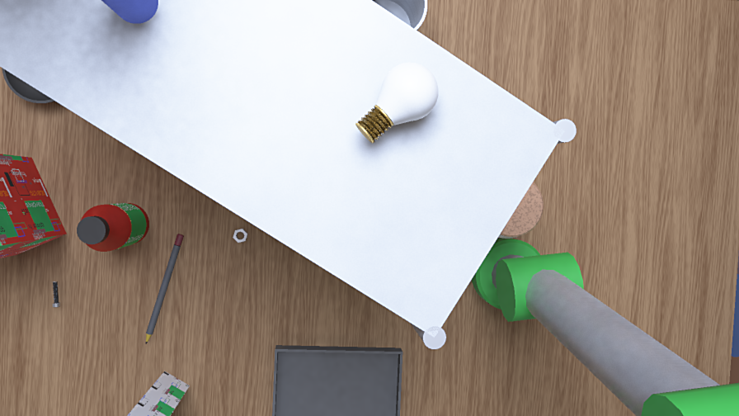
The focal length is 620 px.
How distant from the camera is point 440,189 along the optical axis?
39.9 centimetres

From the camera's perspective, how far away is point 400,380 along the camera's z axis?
805mm

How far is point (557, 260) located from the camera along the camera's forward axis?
68.8cm

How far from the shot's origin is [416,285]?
40.0 centimetres

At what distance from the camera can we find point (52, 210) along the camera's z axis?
0.770 metres

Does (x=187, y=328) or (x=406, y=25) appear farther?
(x=187, y=328)

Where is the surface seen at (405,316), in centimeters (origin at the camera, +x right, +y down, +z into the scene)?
(2.3, 7.0, 40.0)

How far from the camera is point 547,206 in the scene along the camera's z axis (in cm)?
83.6

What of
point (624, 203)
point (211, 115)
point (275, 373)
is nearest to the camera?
point (211, 115)

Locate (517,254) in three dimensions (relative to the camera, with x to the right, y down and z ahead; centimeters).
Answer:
(19.1, 6.0, 79.9)

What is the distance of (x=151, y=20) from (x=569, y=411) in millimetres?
734

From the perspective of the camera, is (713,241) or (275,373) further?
(713,241)

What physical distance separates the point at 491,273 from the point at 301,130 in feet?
1.540

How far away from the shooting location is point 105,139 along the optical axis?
785 mm

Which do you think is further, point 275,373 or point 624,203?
point 624,203

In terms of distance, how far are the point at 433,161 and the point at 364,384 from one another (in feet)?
1.634

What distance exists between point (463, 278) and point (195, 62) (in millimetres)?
218

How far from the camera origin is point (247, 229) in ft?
2.635

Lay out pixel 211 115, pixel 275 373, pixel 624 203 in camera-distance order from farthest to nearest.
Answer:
pixel 624 203
pixel 275 373
pixel 211 115

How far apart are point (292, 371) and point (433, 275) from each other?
0.466 metres

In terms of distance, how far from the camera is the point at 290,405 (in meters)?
0.812

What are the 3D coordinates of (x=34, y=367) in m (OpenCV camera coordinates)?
(-0.425, 0.202, 0.786)

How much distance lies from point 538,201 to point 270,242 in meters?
0.343
